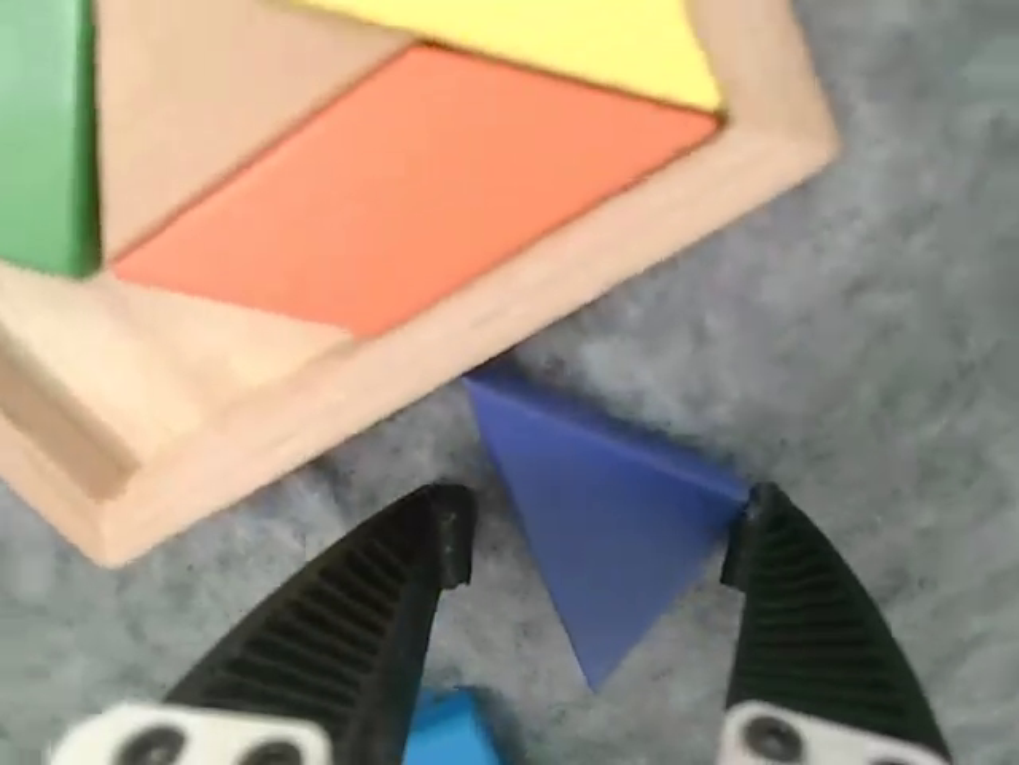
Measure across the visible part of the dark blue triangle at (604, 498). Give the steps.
Actual size: about 2.9 cm
Endpoints: (525, 533), (704, 455)
Apparent size = sqrt((704 - 525)^2 + (533 - 455)^2) = 195 px
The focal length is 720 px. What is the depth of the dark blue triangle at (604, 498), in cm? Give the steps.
Depth = focal length * actual size / apparent size = 720 * 2.9 / 195 = 10.7 cm
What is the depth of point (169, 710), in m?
0.074
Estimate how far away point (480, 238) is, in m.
0.086
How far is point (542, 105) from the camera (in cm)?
7.9
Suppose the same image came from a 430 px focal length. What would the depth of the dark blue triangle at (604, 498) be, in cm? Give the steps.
Depth = focal length * actual size / apparent size = 430 * 2.9 / 195 = 6.4 cm
